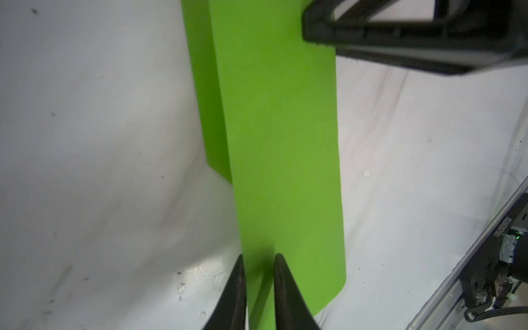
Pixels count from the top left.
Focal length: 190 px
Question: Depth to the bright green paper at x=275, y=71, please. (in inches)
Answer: 3.7 inches

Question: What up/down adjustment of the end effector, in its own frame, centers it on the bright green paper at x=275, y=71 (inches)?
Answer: 3.3 inches up

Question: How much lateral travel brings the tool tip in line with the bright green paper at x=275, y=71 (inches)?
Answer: 0.3 inches to the right

